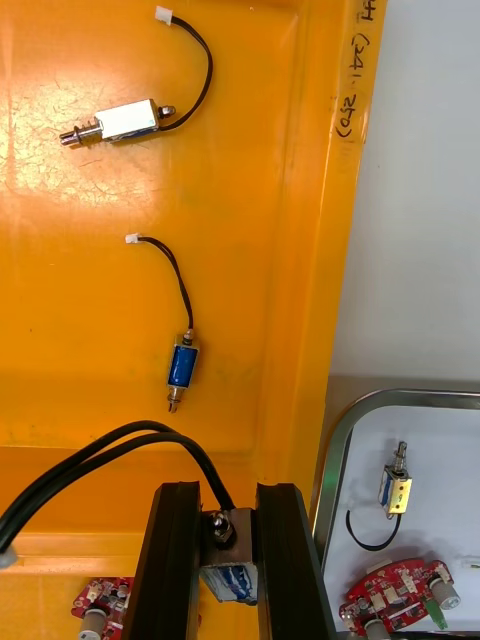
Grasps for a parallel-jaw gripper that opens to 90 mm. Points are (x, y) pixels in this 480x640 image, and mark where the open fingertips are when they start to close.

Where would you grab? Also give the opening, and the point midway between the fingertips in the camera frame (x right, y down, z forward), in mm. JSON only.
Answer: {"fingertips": [[364, 484], [412, 498]], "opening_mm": 41, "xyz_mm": [115, 132, 284]}

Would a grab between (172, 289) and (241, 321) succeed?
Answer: No

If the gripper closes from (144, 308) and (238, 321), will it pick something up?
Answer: No

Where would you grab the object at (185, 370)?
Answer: [[151, 363], [209, 375]]

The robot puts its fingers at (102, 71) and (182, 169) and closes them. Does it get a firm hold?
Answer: Yes

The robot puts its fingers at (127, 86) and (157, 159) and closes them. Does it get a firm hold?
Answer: Yes

